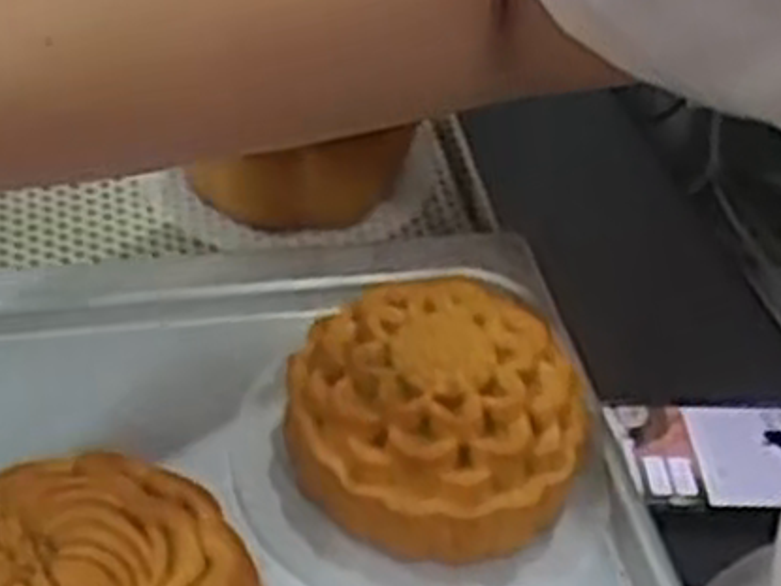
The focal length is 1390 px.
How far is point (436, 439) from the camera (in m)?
0.34
